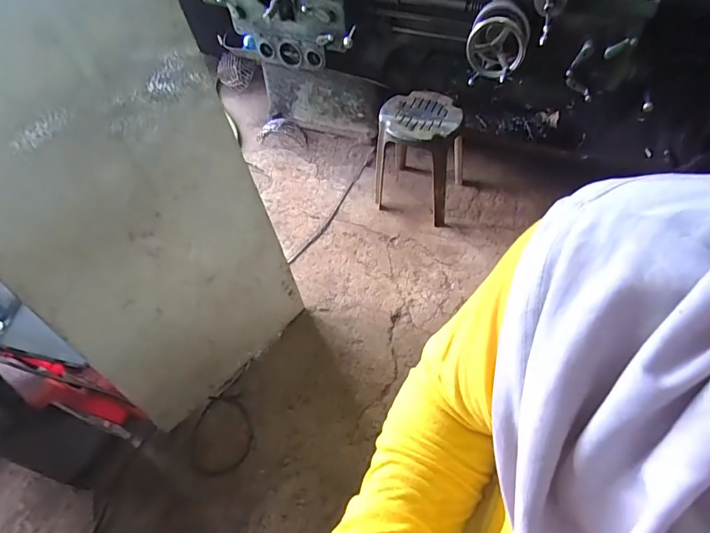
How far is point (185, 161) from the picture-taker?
42.51 inches

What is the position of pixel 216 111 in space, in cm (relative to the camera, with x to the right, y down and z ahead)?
(-34.5, -39.4, 110.3)

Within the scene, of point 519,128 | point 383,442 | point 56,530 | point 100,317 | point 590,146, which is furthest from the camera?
point 519,128

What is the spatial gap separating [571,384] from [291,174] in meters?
1.964

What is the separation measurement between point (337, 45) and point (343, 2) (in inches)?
6.44

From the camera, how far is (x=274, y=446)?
1342 mm

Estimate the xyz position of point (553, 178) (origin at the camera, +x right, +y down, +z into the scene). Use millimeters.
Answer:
(836, -368, 1677)

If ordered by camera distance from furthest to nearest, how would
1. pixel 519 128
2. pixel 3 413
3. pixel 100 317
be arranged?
pixel 519 128, pixel 3 413, pixel 100 317

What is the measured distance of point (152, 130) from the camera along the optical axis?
1.005 m

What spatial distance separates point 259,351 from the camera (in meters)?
1.541

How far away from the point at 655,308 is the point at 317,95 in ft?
6.944

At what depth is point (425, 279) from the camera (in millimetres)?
1661

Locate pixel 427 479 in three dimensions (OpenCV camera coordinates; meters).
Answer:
(0.055, 0.158, 0.307)

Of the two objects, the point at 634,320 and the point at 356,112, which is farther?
the point at 356,112

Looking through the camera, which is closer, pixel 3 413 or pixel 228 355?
pixel 3 413

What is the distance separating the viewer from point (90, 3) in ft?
2.782

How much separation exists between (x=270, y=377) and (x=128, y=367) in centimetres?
48.8

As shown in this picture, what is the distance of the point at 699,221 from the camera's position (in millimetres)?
153

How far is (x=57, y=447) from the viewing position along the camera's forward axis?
4.144 feet

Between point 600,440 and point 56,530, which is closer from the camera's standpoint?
point 600,440

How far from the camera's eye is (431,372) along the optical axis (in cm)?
33.9

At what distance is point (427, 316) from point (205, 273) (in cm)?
78.9

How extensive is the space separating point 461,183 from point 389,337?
0.878m
